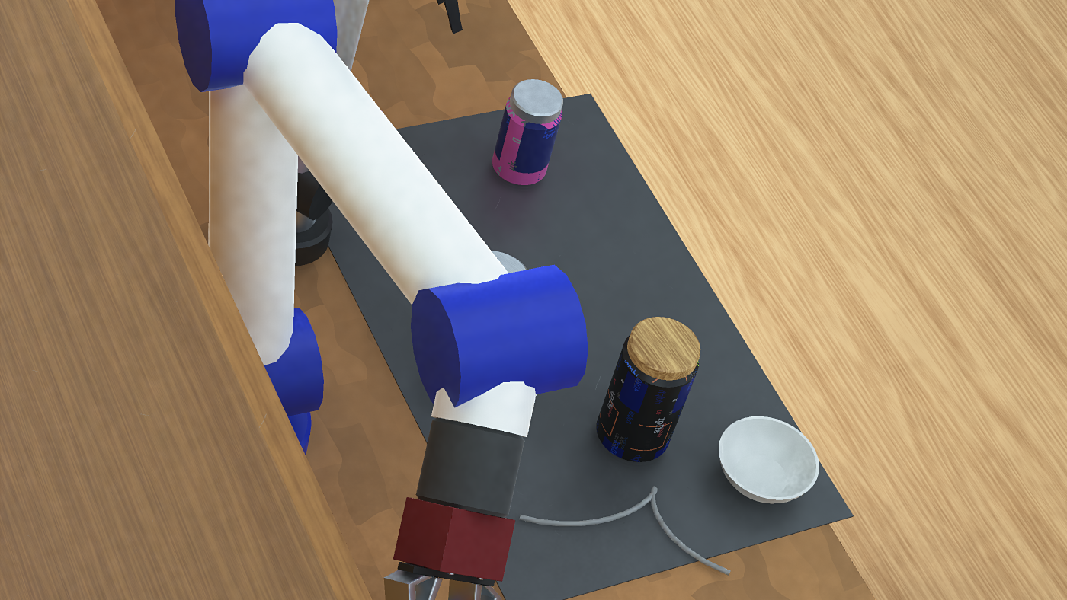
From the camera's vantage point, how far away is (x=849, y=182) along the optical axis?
3.824 m

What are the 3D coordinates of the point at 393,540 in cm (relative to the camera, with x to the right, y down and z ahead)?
(-13.0, 22.4, 204.2)

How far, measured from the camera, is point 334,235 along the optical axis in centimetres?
227.6

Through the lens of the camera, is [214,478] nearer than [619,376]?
Yes

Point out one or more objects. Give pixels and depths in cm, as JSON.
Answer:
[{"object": "bowl", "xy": [767, 459], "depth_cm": 218.5}]

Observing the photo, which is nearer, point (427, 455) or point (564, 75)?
point (427, 455)

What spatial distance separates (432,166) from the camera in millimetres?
2369

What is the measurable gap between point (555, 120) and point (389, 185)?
2.059ft

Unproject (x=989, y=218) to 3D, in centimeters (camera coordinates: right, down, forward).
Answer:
(79.3, -14.2, 383.3)

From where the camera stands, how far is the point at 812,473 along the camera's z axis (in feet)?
7.067

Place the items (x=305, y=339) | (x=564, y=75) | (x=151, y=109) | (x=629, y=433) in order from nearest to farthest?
1. (x=305, y=339)
2. (x=629, y=433)
3. (x=151, y=109)
4. (x=564, y=75)

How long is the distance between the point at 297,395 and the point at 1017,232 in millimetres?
2125

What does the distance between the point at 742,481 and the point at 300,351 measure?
471mm

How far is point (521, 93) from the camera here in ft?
7.576

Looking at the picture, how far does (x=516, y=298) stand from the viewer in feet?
5.475

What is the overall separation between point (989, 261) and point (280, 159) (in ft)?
7.071

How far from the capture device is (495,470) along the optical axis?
166.4cm

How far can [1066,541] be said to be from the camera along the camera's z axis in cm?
338.7
